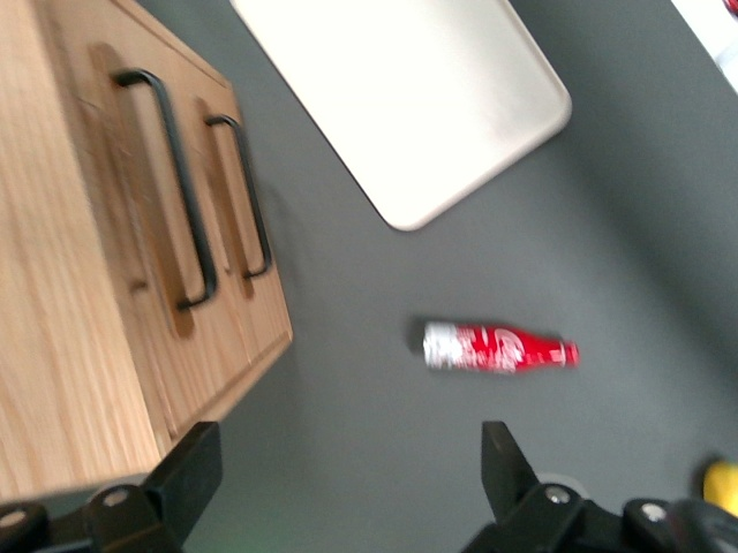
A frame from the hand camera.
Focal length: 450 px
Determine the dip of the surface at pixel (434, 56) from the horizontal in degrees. 0
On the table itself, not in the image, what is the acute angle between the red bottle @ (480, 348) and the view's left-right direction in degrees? 2
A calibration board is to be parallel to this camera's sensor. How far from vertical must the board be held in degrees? 83
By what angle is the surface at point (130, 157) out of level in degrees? 89
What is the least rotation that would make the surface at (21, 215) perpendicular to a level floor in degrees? 89
